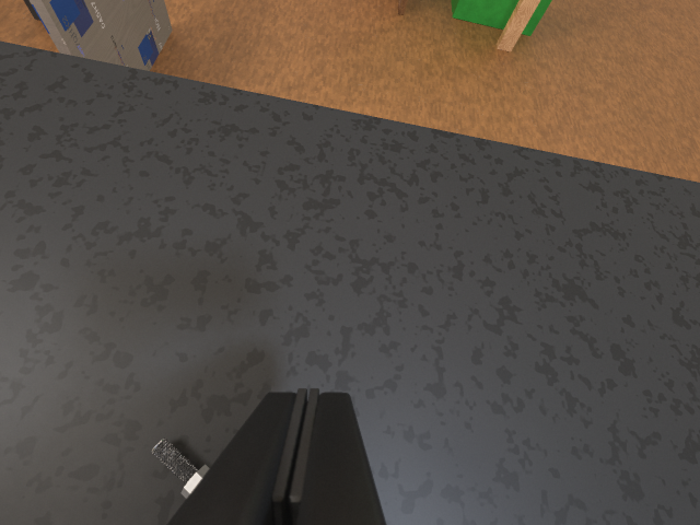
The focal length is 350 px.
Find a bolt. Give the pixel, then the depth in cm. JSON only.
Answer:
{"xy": [179, 466], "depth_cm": 12.3}

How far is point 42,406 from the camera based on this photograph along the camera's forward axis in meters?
0.130

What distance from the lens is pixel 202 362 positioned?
0.145m

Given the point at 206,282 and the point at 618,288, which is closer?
the point at 206,282

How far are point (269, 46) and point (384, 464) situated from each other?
178.6 centimetres

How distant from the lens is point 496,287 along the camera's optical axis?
18.4cm

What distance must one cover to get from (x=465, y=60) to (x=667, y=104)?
1.127m

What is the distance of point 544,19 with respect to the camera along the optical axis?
205.8 cm

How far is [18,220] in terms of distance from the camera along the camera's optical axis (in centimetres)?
15.9

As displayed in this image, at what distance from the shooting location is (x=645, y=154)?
1.640 metres

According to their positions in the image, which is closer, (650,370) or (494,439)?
(494,439)

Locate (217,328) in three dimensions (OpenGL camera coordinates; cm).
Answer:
(-5.7, -2.9, -15.2)

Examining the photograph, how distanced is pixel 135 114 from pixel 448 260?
191 mm

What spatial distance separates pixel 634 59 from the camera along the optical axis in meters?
2.019

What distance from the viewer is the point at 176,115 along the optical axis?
0.201 meters

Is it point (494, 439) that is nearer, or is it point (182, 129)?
point (494, 439)

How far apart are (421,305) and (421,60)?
1831mm

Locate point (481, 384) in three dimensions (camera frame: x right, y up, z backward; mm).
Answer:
(60, -55, -160)
